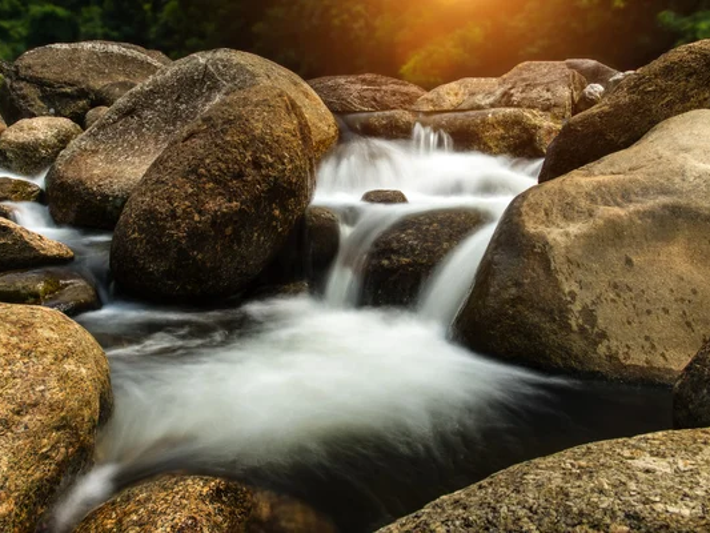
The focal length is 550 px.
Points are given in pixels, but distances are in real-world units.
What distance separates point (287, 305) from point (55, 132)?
6904 millimetres

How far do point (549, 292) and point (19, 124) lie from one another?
32.6 ft

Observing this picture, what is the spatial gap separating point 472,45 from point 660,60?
19.0m

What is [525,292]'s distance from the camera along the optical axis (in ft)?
11.2

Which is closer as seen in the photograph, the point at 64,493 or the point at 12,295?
the point at 64,493

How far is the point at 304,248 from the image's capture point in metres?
5.59

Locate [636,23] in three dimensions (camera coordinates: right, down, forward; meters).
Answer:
(9.43, -8.16, 18.49)

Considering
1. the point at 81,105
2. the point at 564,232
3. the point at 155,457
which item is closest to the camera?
the point at 155,457

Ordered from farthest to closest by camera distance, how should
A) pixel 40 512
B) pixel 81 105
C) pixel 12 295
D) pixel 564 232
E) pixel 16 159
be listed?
pixel 81 105 → pixel 16 159 → pixel 12 295 → pixel 564 232 → pixel 40 512

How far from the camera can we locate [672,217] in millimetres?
3521

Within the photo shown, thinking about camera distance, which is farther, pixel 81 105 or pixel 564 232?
pixel 81 105

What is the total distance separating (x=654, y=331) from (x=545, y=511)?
7.43 ft

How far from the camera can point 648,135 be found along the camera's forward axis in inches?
172

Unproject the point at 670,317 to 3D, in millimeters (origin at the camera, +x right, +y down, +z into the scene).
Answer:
(1876, 305, 3274)

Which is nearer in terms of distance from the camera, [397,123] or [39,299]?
[39,299]

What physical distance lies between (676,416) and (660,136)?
8.46 ft

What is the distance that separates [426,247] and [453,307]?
789mm

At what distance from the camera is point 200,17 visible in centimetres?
3051

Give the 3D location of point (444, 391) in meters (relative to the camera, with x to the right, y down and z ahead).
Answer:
(0.56, 0.78, 3.45)

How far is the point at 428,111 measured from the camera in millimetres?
11677

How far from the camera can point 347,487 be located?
2.54 meters

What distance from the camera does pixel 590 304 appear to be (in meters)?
3.32

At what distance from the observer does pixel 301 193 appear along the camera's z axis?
16.9 feet
